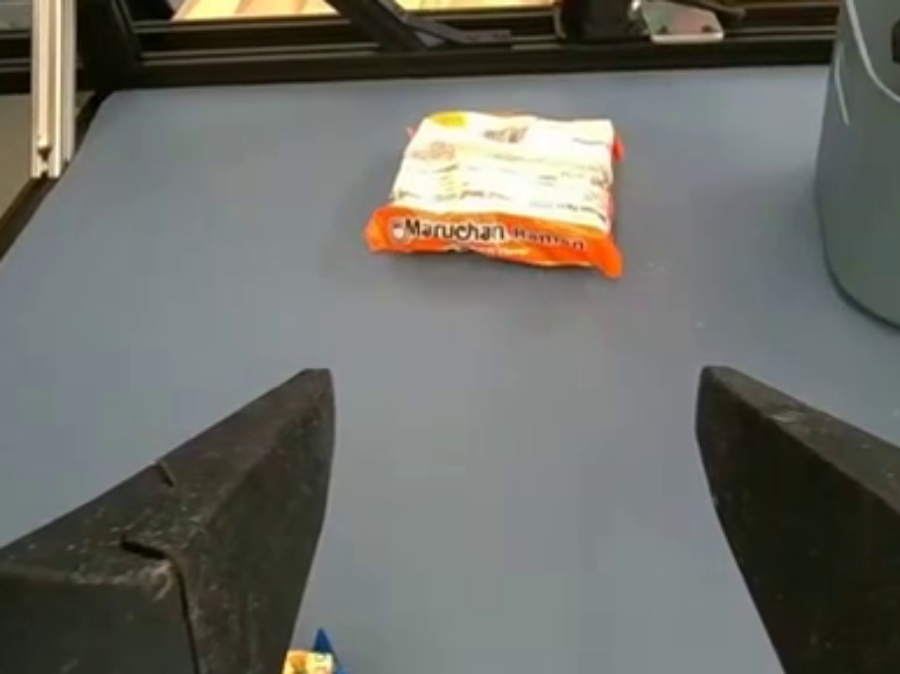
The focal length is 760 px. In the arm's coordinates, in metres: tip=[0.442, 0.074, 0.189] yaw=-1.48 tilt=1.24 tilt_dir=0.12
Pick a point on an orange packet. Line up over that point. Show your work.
Orange packet: pixel (497, 197)
Where the gripper would land: below the picture
Offset right in the picture ≈ -0.003 m
Offset up in the picture ≈ 0.252 m
Picture right, in the arm's axes = (cos(yaw), sin(yaw)) = (cos(-1.48), sin(-1.48)) = (0.091, -0.996)
Picture up, in the arm's axes = (-sin(yaw), cos(yaw)) = (0.996, 0.091)
Move = offset right × picture right + offset up × picture up = -0.003 × (0.091, -0.996) + 0.252 × (0.996, 0.091) = (0.251, 0.026) m
Goal = tip + move = (0.442, 0.074) + (0.251, 0.026) = (0.693, 0.100) m
Length of the move = √(0.251² + 0.026²) = 0.252 m
Lined up before moving (within 0.02 m)? 0.252 ≥ 0.02, so no
